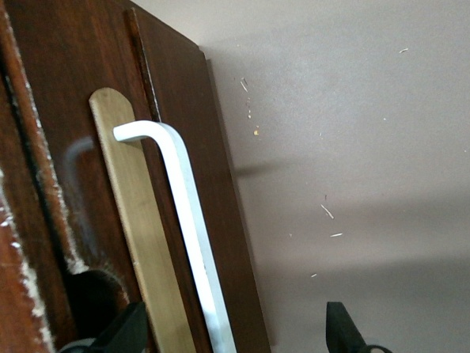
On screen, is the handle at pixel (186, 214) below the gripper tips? no
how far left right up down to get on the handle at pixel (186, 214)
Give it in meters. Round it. 0.02 left / 0.05 up
